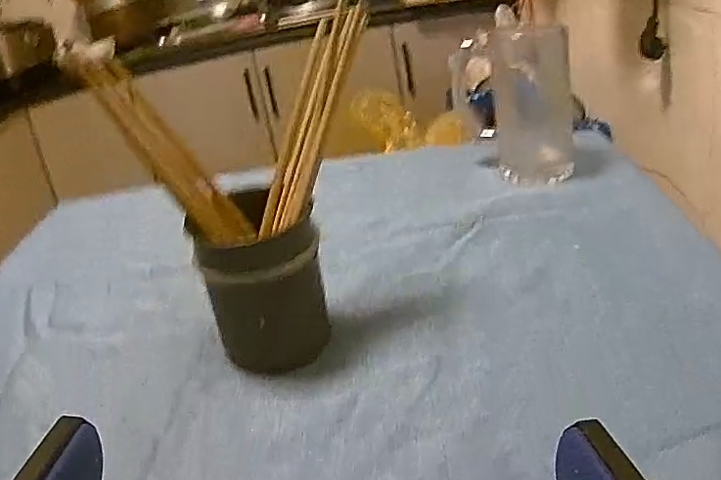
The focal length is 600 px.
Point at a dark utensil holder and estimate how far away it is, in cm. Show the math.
Position in the image: (266, 287)
Edge pixels: (209, 301), (323, 285)
Apparent size = sqrt((323 - 209)^2 + (301 - 285)^2) = 115 px
True size: about 7.1 cm
Distance = focal length * true size / apparent size = 600 * 7.1 / 115 = 37.0 cm
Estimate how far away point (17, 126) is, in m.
1.552
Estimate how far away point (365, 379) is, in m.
0.364
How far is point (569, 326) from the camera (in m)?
0.372
